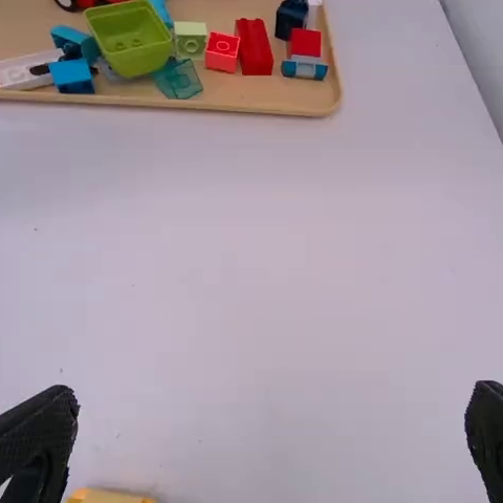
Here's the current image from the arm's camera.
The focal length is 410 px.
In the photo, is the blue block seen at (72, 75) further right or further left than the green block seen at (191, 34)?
left
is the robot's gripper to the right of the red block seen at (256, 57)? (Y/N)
Y.
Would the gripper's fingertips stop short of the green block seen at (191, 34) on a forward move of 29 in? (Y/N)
N.
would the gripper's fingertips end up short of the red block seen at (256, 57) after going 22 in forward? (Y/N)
N.
